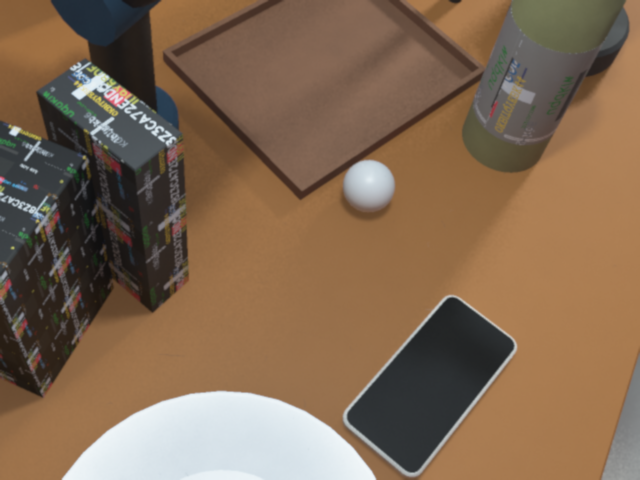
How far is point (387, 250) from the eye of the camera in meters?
0.70

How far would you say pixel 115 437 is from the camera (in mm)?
575

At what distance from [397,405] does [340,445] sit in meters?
0.06

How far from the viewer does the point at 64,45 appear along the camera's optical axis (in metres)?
0.78

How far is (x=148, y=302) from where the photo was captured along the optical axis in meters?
0.64

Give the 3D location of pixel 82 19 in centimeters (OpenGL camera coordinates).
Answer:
(-16.0, 14.9, -57.7)

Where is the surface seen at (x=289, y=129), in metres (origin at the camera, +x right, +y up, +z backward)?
(-0.027, 0.097, -0.752)

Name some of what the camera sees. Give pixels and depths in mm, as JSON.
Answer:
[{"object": "ball", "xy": [368, 186], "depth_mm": 685}, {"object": "box", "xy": [126, 177], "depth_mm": 508}]

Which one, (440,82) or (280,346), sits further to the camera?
(440,82)

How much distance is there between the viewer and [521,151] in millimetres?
732

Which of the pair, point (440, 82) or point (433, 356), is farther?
point (440, 82)

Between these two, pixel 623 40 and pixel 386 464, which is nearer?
pixel 386 464

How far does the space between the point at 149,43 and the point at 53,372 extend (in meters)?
0.25

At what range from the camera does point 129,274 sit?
62.5cm

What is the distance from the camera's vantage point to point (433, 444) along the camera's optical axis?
61.1 cm

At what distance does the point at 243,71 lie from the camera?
30.77 inches

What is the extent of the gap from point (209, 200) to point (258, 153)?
2.41 inches

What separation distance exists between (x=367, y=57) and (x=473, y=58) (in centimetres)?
10.0
